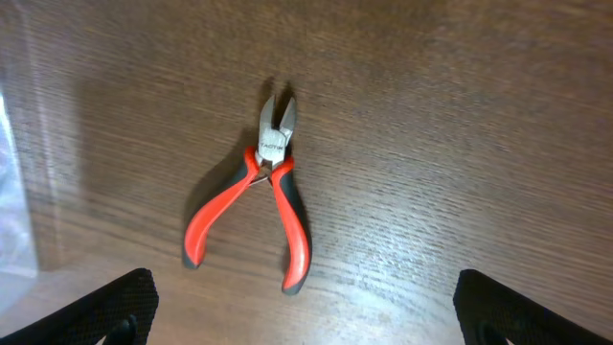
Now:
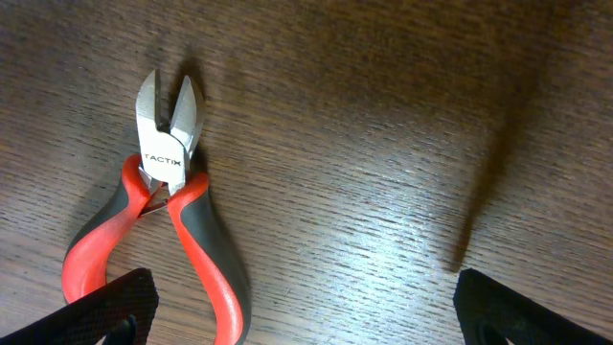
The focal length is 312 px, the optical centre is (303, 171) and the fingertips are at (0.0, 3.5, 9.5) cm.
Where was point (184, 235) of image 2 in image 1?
[279, 194]
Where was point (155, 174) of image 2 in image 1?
[265, 156]
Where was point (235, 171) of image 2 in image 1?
[308, 155]
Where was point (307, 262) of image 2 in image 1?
[351, 216]
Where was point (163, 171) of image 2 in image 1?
[271, 153]
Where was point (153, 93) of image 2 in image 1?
[272, 107]
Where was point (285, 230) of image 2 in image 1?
[338, 194]
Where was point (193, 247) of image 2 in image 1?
[283, 203]
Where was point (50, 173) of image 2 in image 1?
[184, 162]
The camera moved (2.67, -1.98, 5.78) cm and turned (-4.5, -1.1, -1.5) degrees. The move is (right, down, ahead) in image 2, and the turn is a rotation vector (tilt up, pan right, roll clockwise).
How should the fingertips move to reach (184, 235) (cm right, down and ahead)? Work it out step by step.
Match in image 1: (279, 194)
Lens distortion: small
With the camera's turn undone = (279, 194) rotated by (4.5, 1.1, 1.5) degrees = (285, 169)
Parallax in x = 285 - 184 = 101 px
Pixels from centre = 285 - 303 = -18 px
Depth = (focal length × move right - pixels from centre × move ahead) / parallax = (312 × 2.67 - (-18) × 5.78) / 101 = (833.04 - (-104.04)) / 101 = 937.08 / 101 = 9.3 cm
Right of the camera = (x - centre x) × depth / focal length = (184 - 303) × 9.3 / 312 = -3.5 cm
Down from the camera = (y - centre y) × depth / focal length = (235 - 171) × 9.3 / 312 = 1.9 cm
Offset = (right, down, depth) - fingertips = (-3.5, 1.9, 9.3) - (0.0, 3.5, 9.5) = (-3.5, -1.6, -0.2) cm
If I closed now, would that point be between the fingertips? maybe
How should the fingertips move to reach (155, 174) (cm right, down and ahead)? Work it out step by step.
Match in image 1: (265, 156)
Lens distortion: small
With the camera's turn undone = (265, 156) rotated by (4.5, 1.1, 1.5) degrees = (272, 130)
Parallax in x = 272 - 155 = 117 px
Pixels from centre = 272 - 303 = -31 px
Depth = (focal length × move right - pixels from centre × move ahead) / parallax = (312 × 2.67 - (-31) × 5.78) / 117 = (833.04 - (-179.18)) / 117 = 1012.22 / 117 = 8.7 cm
Right of the camera = (x - centre x) × depth / focal length = (155 - 303) × 8.7 / 312 = -4.1 cm
Down from the camera = (y - centre y) × depth / focal length = (174 - 171) × 8.7 / 312 = 0.1 cm
Offset = (right, down, depth) - fingertips = (-4.1, 0.1, 8.7) - (0.0, 3.5, 9.5) = (-4.1, -3.4, -0.8) cm
If I closed now, would that point be between the fingertips? no
